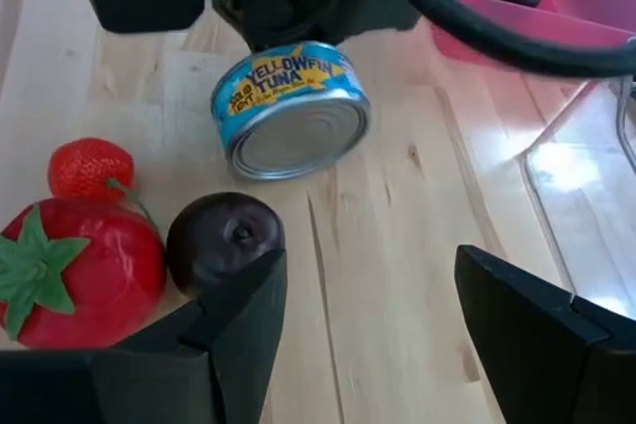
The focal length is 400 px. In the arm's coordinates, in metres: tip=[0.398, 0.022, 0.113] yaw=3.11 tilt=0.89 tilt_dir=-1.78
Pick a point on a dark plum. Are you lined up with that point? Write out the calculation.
Dark plum: pixel (225, 240)
Spot straight below the gripper: (312, 343)
Offset right in the image ≈ -0.049 m
Offset up in the image ≈ 0.033 m
Image right, in the arm's axes = (cos(yaw), sin(yaw)) = (cos(3.11), sin(3.11)) = (-1.000, 0.032)
Image up, in the arm's axes = (-sin(yaw), cos(yaw)) = (-0.032, -1.000)
Move = offset right * image right + offset up * image up = -0.049 * (-1.000, 0.032) + 0.033 * (-0.032, -1.000) = (0.048, -0.035) m
New position = tip + move = (0.398, 0.022) + (0.048, -0.035) = (0.446, -0.013) m
Distance to move = sqrt(0.048^2 + (-0.035)^2) = 0.059 m
Lined up (within 0.02 m)? 0.059 >= 0.02, so no
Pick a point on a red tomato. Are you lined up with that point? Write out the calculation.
Red tomato: pixel (67, 274)
Spot straight below the gripper: (312, 343)
Offset right in the image ≈ -0.101 m
Offset up in the image ≈ 0.009 m
Image right, in the arm's axes = (cos(yaw), sin(yaw)) = (cos(3.11), sin(3.11)) = (-1.000, 0.032)
Image up, in the arm's axes = (-sin(yaw), cos(yaw)) = (-0.032, -1.000)
Move = offset right * image right + offset up * image up = -0.101 * (-1.000, 0.032) + 0.009 * (-0.032, -1.000) = (0.101, -0.012) m
New position = tip + move = (0.398, 0.022) + (0.101, -0.012) = (0.499, 0.010) m
Distance to move = sqrt(0.101^2 + (-0.012)^2) = 0.102 m
Lined up (within 0.02 m)? 0.102 >= 0.02, so no
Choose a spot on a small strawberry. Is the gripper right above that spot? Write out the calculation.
Small strawberry: pixel (89, 168)
Spot straight below the gripper: (312, 343)
Offset right in the image ≈ -0.119 m
Offset up in the image ≈ 0.071 m
Image right, in the arm's axes = (cos(yaw), sin(yaw)) = (cos(3.11), sin(3.11)) = (-1.000, 0.032)
Image up, in the arm's axes = (-sin(yaw), cos(yaw)) = (-0.032, -1.000)
Move = offset right * image right + offset up * image up = -0.119 * (-1.000, 0.032) + 0.071 * (-0.032, -1.000) = (0.117, -0.075) m
New position = tip + move = (0.398, 0.022) + (0.117, -0.075) = (0.515, -0.053) m
Distance to move = sqrt(0.117^2 + (-0.075)^2) = 0.139 m
Lined up (within 0.02 m)? 0.139 >= 0.02, so no
